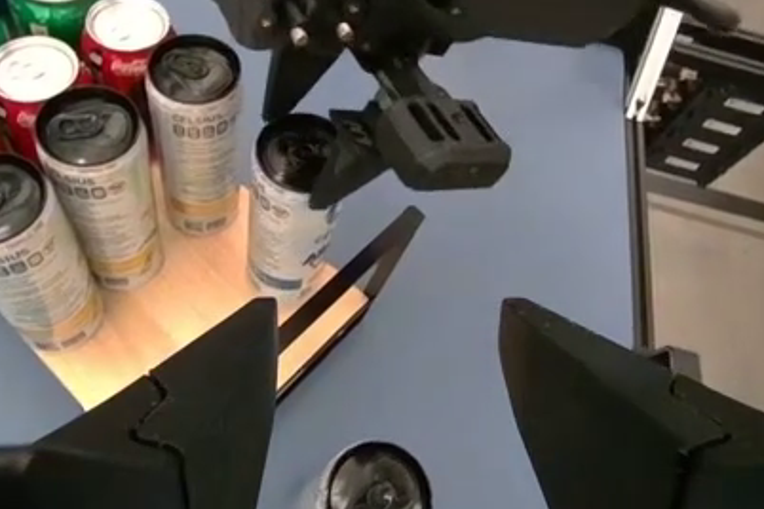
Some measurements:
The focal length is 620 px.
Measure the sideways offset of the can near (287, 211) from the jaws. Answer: Just about 37 millimeters left.
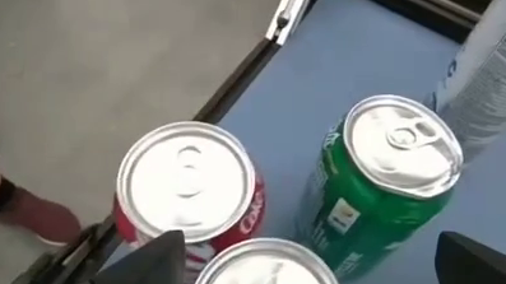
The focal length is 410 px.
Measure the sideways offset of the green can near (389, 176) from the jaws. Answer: Just about 38 millimeters right.
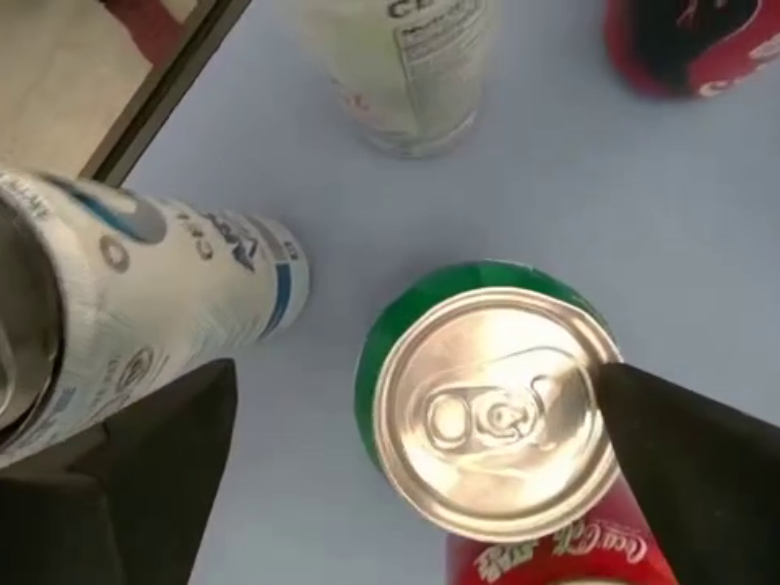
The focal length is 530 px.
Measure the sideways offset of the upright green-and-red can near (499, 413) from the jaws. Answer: Just about 14 millimeters right.
